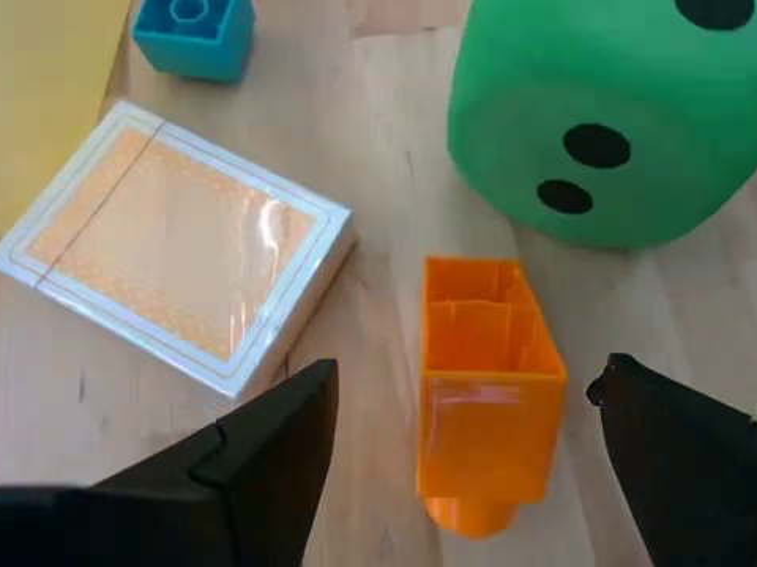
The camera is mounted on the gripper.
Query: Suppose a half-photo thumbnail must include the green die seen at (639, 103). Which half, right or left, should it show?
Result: Right.
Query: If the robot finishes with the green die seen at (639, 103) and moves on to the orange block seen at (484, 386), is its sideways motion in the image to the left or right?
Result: Left.
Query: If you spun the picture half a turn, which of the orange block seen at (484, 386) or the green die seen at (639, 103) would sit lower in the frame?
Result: The green die.
